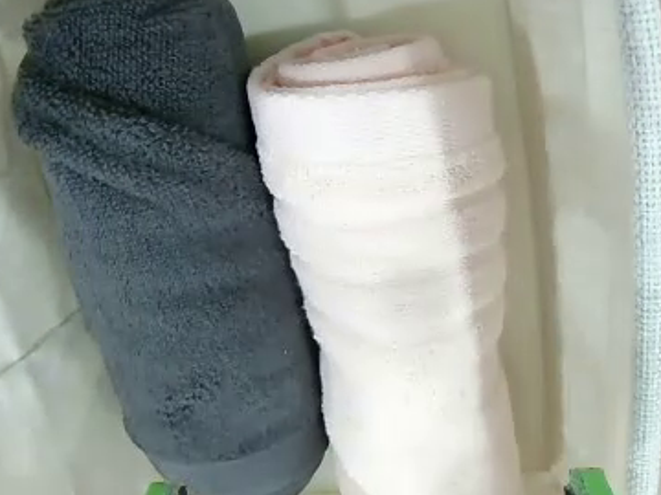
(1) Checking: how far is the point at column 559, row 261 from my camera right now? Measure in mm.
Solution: I'd estimate 244 millimetres.
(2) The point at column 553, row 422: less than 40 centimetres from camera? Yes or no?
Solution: yes
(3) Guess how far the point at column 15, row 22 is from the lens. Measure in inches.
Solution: About 8.5 inches.
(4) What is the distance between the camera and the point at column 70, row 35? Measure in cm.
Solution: I'd estimate 18.3 centimetres.
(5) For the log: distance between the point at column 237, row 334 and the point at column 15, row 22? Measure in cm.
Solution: Roughly 14.0 centimetres.
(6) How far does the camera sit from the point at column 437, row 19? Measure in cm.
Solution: Maybe 22.6 centimetres.
